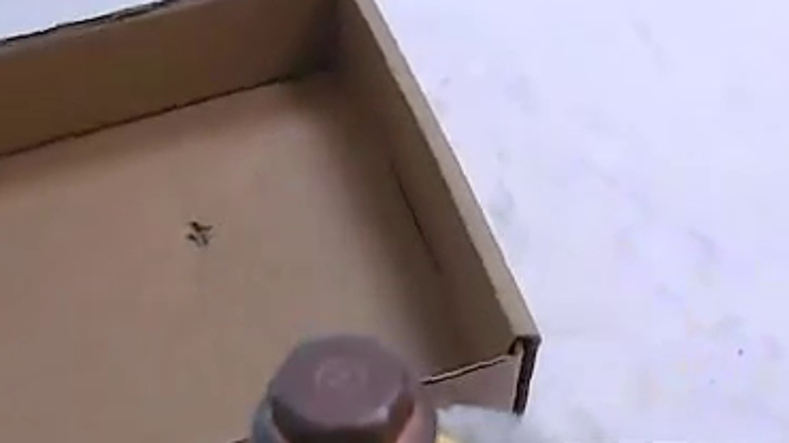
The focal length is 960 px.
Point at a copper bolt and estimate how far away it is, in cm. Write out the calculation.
Location: (345, 424)
Edges: (254, 420), (434, 420)
Span in the image = 434 - 254 = 180 px
True span ≈ 2.1 cm
Distance from the camera = focal length × true span / span in the image = 960 × 2.1 / 180 = 11.2 cm
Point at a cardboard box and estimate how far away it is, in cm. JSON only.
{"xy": [113, 207], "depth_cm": 30.3}
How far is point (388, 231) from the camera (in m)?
0.287
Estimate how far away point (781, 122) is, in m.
0.302
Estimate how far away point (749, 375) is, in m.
0.250
